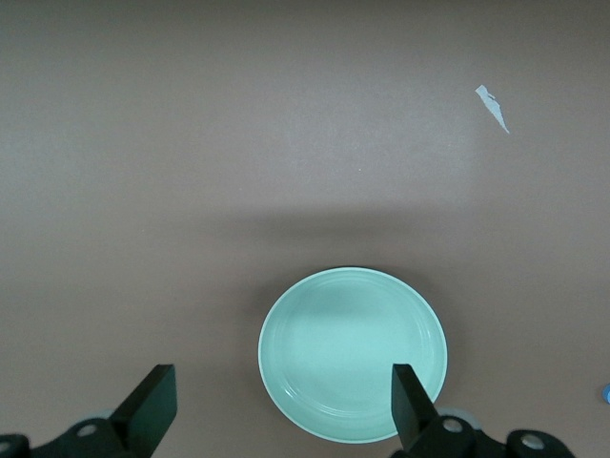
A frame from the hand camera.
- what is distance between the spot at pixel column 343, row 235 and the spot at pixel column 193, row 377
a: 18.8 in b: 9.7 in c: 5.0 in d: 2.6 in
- b
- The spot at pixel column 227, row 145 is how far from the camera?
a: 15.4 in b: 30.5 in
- a
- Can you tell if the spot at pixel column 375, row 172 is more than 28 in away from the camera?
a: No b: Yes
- a
